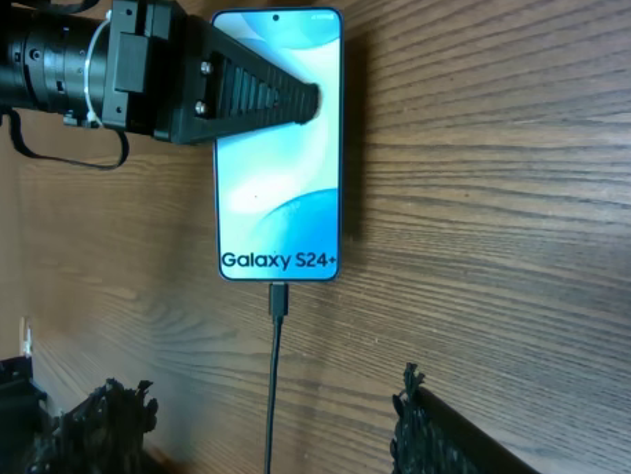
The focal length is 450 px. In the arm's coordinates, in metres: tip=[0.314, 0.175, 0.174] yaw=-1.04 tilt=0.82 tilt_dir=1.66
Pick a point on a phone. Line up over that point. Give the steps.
Phone: at (276, 163)
Spot straight below the gripper: (529, 285)
Error right in the picture ≈ -0.125 m
Error up in the picture ≈ 0.064 m
Picture right, in the arm's axes = (cos(yaw), sin(yaw)) = (cos(-1.04), sin(-1.04)) = (0.506, -0.862)
Picture up, in the arm's axes = (-sin(yaw), cos(yaw)) = (0.862, 0.506)
Move = error right × picture right + error up × picture up = -0.125 × (0.506, -0.862) + 0.064 × (0.862, 0.506) = (-0.008, 0.140) m
New position = tip + move = (0.314, 0.175) + (-0.008, 0.140) = (0.306, 0.315) m
Distance to move = √((-0.008)² + 0.140²) = 0.140 m
Already lined up (within 0.02 m)? 0.140 ≥ 0.02, so no
